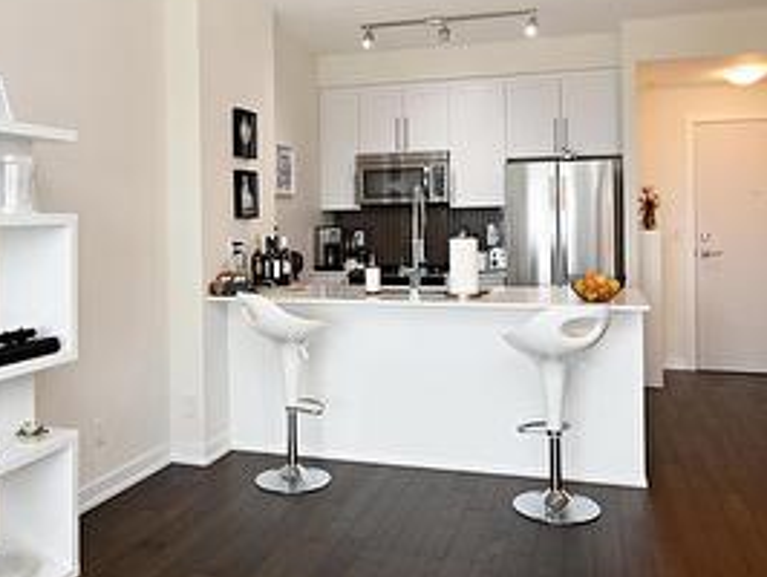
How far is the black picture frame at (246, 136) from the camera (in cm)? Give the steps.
Opposite edges: (244, 107), (245, 160)
Real size ≈ 32.0 cm
Apparent size = √((245 − 244)² + (160 − 107)²) = 53 px
Focal length ≈ 760 px
Depth = focal length × real size / apparent size = 760 × 32.0 / 53 = 458.9 cm
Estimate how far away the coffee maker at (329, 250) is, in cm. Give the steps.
Opposite edges: (330, 224), (329, 271)
Real size ≈ 38.9 cm
Apparent size = √((330 − 329)² + (271 − 224)²) = 47 px
Depth = focal length × real size / apparent size = 760 × 38.9 / 47 = 629.0 cm
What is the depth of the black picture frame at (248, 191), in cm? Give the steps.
Opposite edges: (246, 169), (247, 220)
Real size ≈ 31.3 cm
Apparent size = √((247 − 246)² + (220 − 169)²) = 51 px
Depth = focal length × real size / apparent size = 760 × 31.3 / 51 = 466.4 cm
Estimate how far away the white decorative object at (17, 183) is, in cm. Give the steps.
Opposite edges: (17, 154), (18, 213)
Real size ≈ 21.1 cm
Apparent size = √((18 − 17)² + (213 − 154)²) = 59 px
Depth = focal length × real size / apparent size = 760 × 21.1 / 59 = 271.8 cm
